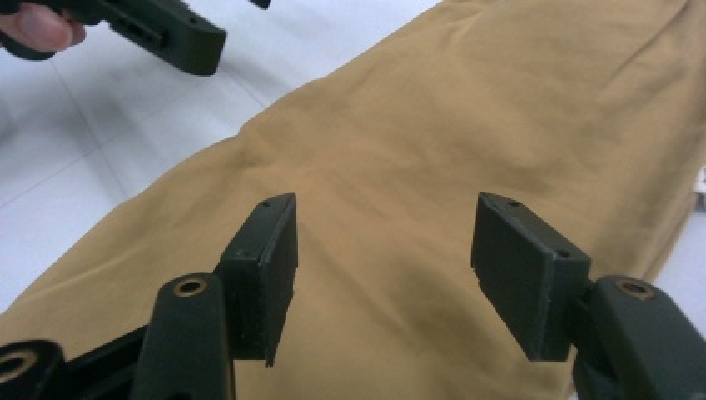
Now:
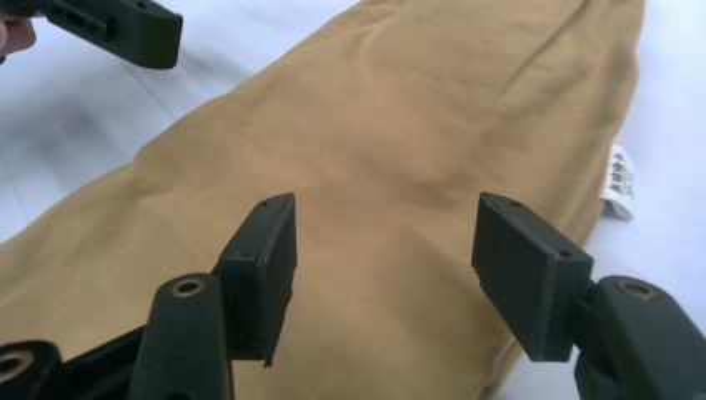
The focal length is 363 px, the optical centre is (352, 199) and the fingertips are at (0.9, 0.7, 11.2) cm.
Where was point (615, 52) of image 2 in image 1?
out of view
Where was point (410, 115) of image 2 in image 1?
[507, 106]
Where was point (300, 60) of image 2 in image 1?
[395, 49]
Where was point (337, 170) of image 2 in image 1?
[437, 153]
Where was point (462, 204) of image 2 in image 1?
[557, 189]
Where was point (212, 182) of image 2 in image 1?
[312, 158]
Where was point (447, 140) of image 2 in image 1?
[544, 130]
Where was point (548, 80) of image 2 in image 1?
[647, 78]
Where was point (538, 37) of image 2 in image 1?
[639, 38]
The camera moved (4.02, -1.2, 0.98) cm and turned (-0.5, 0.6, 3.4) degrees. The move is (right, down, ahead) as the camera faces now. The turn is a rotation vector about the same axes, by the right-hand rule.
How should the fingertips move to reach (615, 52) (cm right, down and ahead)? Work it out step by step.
Same point in image 1: out of view, so can't triangulate
Depth ~ 13.8 cm
Right of the camera = (x - centre x) * depth / focal length = (615 - 352) * 13.8 / 363 = 10.0 cm
Down from the camera = (y - centre y) * depth / focal length = (52 - 199) * 13.8 / 363 = -5.6 cm
Offset = (right, down, depth) - fingertips = (10.0, -5.6, 13.8) - (0.9, 0.7, 11.2) = (9.1, -6.3, 2.6) cm
Is that point where the fingertips would close? no
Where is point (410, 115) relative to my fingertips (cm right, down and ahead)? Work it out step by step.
Same point in image 1: (507, 106)
Lens distortion: small
Corrected for the turn = (507, 106) rotated by (0.5, -0.6, -3.4) degrees = (497, 94)
Parallax in x = 497 - 410 = 87 px
Pixels from centre = 497 - 352 = 145 px
Depth = (focal length * move right - pixels from centre * move ahead) / parallax = (363 * 4.02 - 145 * 0.98) / 87 = (1459.26 - 142.1) / 87 = 1317.16 / 87 = 15.1 cm
Right of the camera = (x - centre x) * depth / focal length = (410 - 352) * 15.1 / 363 = 2.4 cm
Down from the camera = (y - centre y) * depth / focal length = (115 - 199) * 15.1 / 363 = -3.5 cm
Offset = (right, down, depth) - fingertips = (2.4, -3.5, 15.1) - (0.9, 0.7, 11.2) = (1.5, -4.2, 3.9) cm
Is that point where the fingertips would close? no
